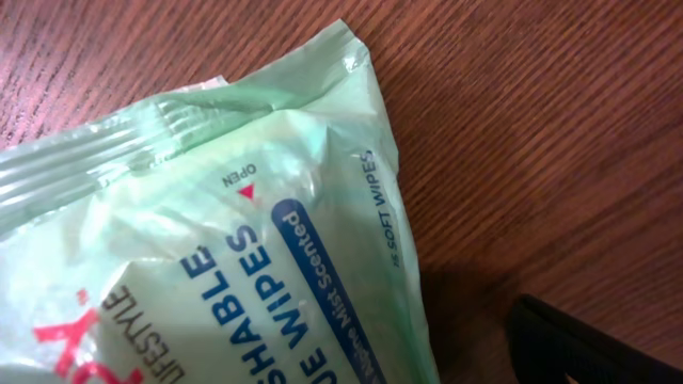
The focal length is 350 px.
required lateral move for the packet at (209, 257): left
